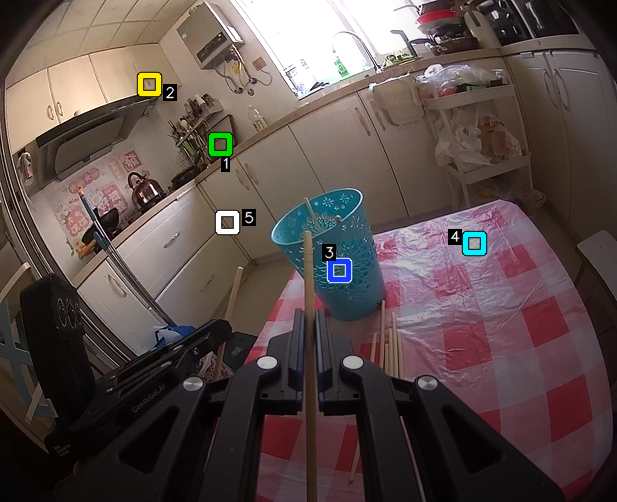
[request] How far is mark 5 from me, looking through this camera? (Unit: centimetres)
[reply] 152 cm or so.
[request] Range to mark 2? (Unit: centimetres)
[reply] 112 cm or so.
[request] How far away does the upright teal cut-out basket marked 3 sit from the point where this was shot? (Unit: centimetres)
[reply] 28 cm, roughly.
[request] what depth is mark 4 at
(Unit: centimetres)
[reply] Estimated at 32 cm.
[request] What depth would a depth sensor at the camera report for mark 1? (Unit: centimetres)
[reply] About 157 cm from the camera.
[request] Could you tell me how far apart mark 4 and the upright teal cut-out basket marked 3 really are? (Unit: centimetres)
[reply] I get 24 cm.
